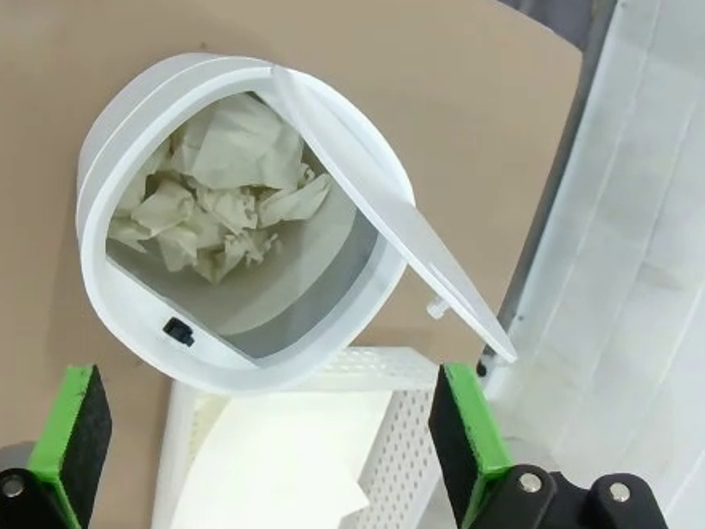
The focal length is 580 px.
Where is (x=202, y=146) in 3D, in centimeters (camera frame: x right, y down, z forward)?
(-6.9, -5.4, 25.7)

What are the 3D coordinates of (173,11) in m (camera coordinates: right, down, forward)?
(-0.100, -0.142, 0.295)

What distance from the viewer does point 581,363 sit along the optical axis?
152.1cm

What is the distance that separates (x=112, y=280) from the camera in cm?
20.9

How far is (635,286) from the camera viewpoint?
1.406m

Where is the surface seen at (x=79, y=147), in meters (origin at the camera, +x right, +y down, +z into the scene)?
(-0.155, -0.066, 0.301)

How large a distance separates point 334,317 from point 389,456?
26.0 cm

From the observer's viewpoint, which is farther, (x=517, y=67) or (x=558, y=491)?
(x=517, y=67)

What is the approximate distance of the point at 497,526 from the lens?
0.087 m

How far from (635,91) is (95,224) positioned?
1.615 m

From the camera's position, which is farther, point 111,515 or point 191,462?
point 111,515

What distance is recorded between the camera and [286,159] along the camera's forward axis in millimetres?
269

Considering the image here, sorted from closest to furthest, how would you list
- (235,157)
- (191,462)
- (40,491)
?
(40,491), (235,157), (191,462)

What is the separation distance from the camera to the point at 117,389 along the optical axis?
369 millimetres

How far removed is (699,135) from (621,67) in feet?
1.134

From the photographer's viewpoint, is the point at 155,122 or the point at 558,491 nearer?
the point at 558,491

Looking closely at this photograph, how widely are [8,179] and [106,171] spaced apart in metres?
0.138

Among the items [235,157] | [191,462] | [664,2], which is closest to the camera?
[235,157]

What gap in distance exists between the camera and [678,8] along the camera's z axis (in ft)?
4.385

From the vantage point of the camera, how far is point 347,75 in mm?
360

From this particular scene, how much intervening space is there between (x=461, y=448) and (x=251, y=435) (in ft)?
1.106

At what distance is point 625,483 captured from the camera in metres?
0.096

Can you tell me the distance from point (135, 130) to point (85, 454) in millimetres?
129
